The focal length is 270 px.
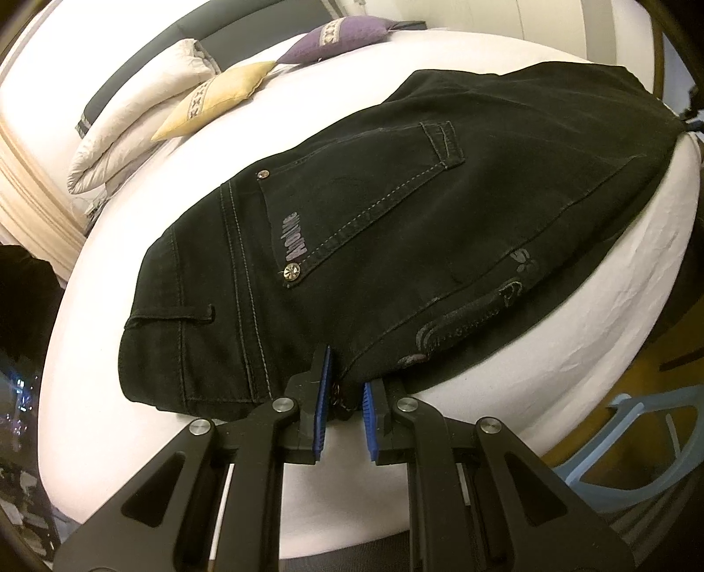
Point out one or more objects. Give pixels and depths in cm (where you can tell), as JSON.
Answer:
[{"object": "white bed", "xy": [131, 440]}, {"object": "light blue plastic chair", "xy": [634, 445]}, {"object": "purple cushion", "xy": [343, 37]}, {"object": "white pillow", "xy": [142, 106]}, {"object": "yellow cushion", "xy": [216, 97], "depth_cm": 61.3}]

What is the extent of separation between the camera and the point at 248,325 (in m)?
0.130

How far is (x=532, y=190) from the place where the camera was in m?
0.097

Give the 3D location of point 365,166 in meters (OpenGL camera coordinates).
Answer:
(0.013, 0.068, -0.140)

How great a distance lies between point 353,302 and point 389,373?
3.5 centimetres

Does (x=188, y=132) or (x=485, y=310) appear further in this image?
(x=188, y=132)

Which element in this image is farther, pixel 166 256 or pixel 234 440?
pixel 166 256

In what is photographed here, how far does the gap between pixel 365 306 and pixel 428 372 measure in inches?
1.51

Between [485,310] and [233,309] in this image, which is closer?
[485,310]

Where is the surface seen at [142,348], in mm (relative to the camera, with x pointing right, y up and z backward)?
(-122, -37, -129)

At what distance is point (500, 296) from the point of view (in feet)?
0.291

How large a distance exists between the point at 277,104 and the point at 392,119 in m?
0.455

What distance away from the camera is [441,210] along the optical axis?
110 mm

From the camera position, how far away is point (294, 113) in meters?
0.397

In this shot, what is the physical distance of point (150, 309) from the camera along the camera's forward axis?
5.44 inches

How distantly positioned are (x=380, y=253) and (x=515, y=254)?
58 millimetres

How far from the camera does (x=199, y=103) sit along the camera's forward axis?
62.4 cm

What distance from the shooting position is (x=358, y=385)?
10.0 cm
